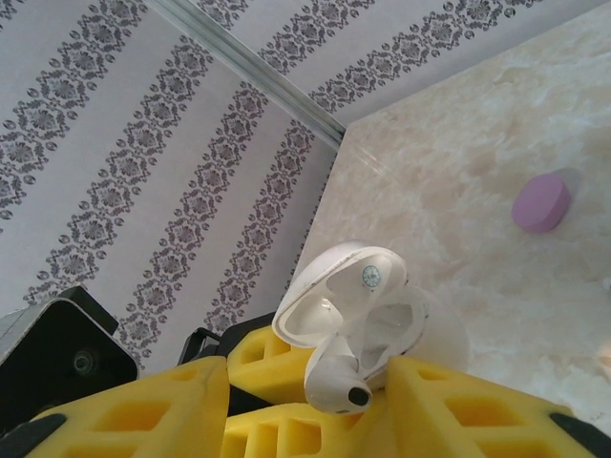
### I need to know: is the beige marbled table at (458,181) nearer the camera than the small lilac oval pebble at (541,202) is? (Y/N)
N.

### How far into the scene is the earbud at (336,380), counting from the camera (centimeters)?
Approx. 9 cm.

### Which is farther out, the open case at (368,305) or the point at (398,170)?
The point at (398,170).

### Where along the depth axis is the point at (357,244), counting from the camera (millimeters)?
Approx. 103 mm.

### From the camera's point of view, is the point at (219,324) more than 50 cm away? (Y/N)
Y.

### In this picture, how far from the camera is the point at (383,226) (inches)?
Approx. 23 in.

